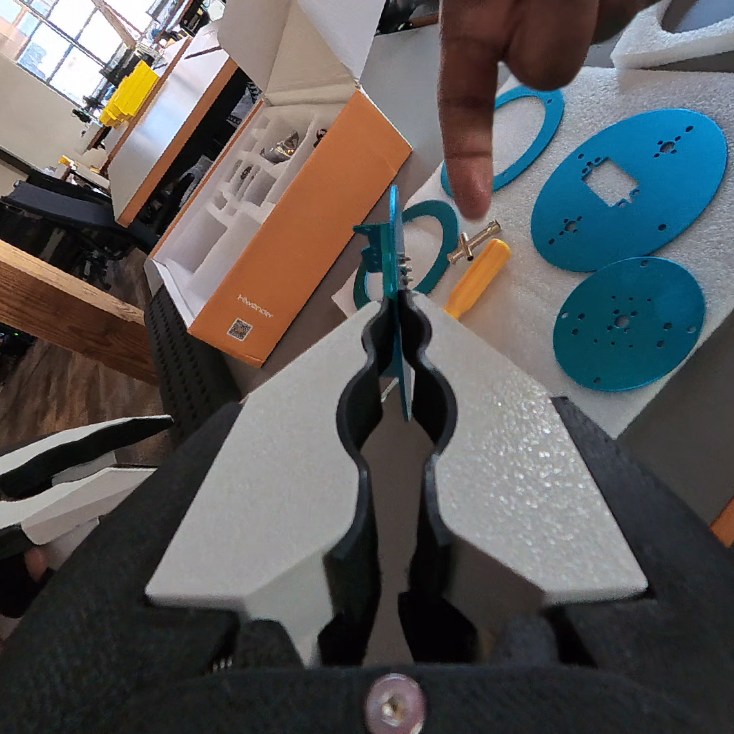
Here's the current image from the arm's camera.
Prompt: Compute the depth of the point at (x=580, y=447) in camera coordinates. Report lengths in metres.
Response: 0.08 metres

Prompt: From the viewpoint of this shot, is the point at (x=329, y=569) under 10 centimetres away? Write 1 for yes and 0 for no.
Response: 1

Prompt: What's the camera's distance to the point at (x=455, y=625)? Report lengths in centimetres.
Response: 27 centimetres

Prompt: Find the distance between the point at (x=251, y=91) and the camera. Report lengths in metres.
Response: 1.74 metres

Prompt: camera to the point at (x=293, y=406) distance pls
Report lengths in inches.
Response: 4 inches

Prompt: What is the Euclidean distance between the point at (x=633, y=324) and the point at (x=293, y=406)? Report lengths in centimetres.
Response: 23 centimetres

